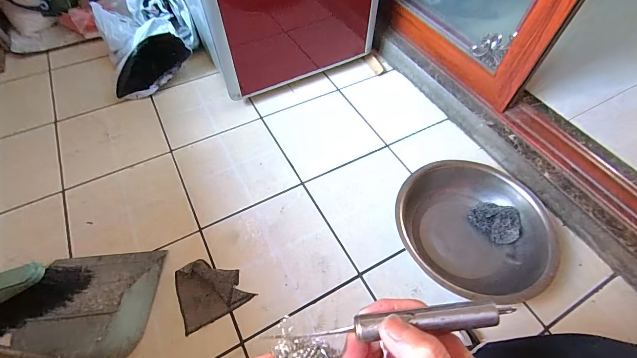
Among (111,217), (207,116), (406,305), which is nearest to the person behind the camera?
(406,305)

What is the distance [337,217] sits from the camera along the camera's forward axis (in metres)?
0.853

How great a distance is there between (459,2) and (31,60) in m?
1.562

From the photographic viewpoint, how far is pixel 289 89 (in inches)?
43.72

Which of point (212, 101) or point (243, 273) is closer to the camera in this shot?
point (243, 273)

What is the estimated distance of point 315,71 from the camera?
45.85 inches

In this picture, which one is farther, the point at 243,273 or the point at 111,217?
the point at 111,217

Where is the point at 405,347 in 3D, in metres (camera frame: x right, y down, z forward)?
(0.055, 0.106, 0.201)

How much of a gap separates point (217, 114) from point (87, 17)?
0.681m

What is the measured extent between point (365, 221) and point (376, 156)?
0.791 feet

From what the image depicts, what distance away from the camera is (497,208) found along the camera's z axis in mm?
808

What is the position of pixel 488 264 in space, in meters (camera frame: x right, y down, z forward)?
(0.421, 0.211, 0.787)

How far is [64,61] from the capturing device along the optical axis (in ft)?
3.848

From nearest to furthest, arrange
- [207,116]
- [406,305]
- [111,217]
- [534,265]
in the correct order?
[406,305] < [534,265] < [111,217] < [207,116]

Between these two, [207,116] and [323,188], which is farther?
[207,116]

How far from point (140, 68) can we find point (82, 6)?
432 millimetres

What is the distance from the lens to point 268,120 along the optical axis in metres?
1.039

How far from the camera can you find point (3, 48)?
114.7 cm

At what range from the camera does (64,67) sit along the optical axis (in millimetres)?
1155

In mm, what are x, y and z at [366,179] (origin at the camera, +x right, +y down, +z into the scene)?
(139, 0, 925)

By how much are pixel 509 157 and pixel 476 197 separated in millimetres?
179

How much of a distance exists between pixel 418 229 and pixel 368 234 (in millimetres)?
133

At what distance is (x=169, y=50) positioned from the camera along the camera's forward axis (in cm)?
105.1
